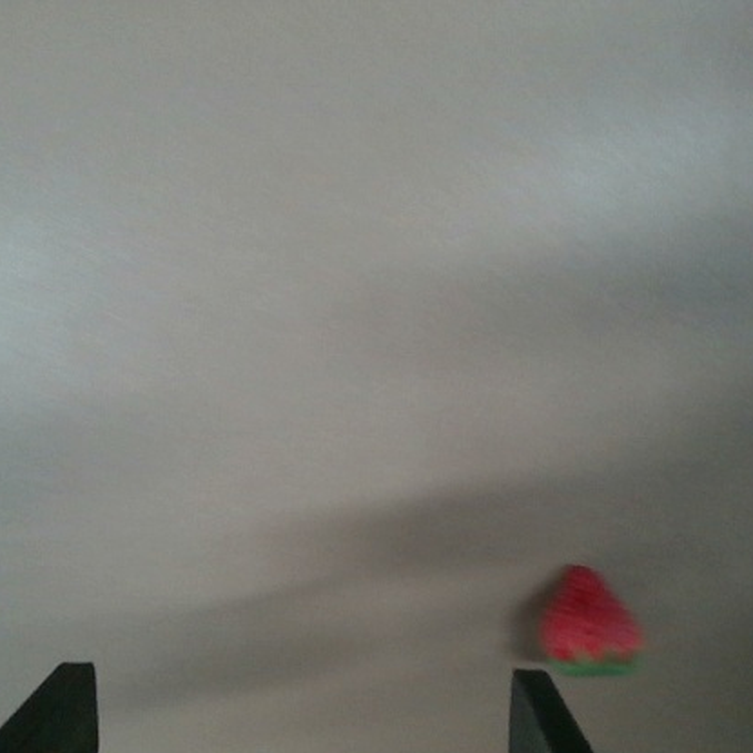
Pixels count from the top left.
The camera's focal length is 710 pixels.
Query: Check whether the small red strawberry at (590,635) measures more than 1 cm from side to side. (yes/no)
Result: Yes
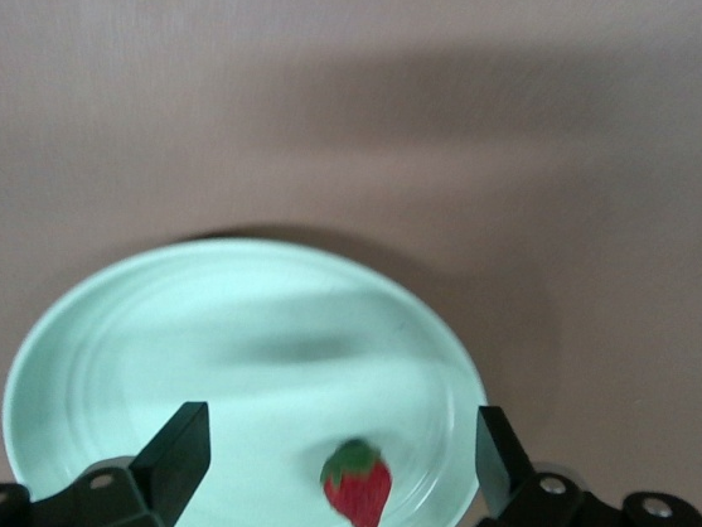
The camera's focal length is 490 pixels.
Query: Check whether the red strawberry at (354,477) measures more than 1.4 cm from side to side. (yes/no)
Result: Yes
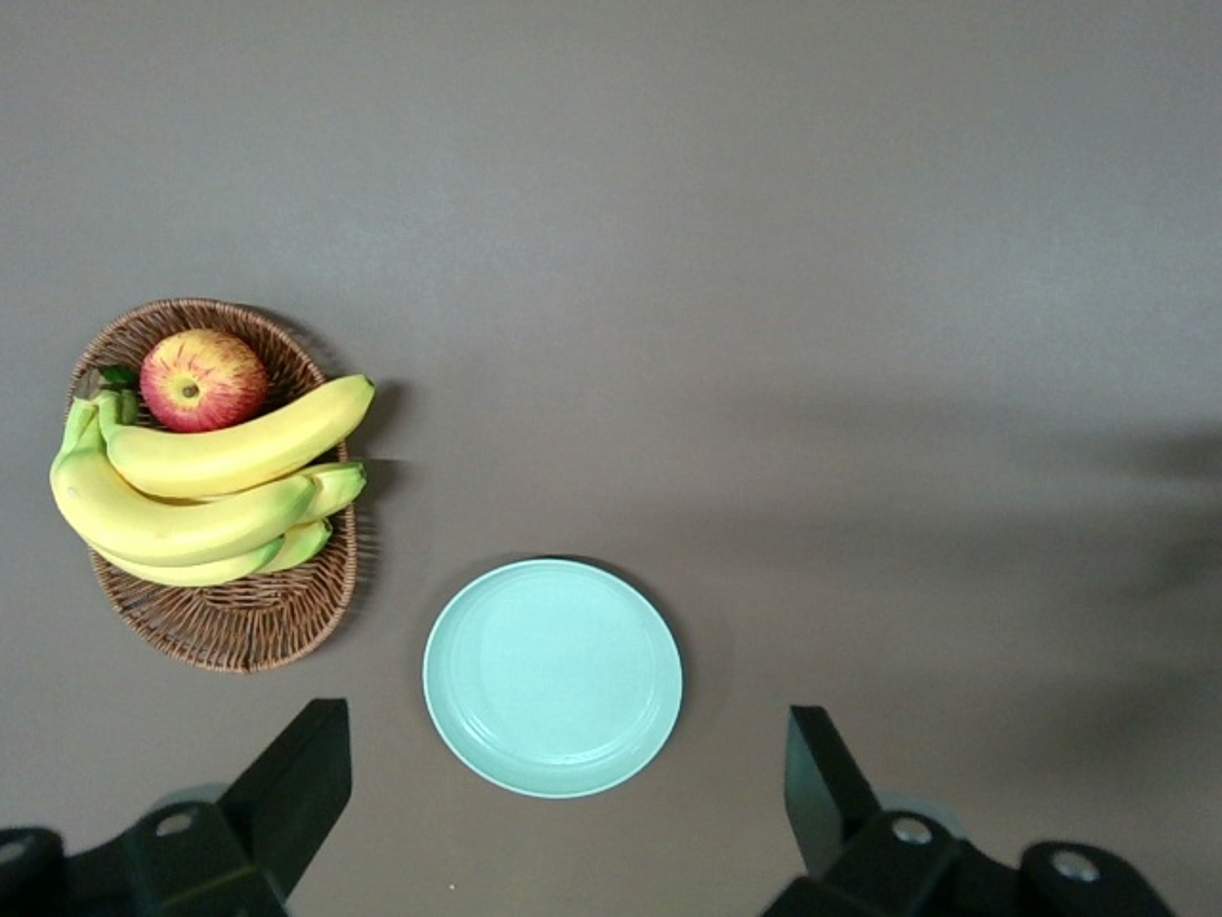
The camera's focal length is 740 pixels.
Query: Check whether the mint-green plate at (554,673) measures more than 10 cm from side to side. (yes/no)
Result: Yes
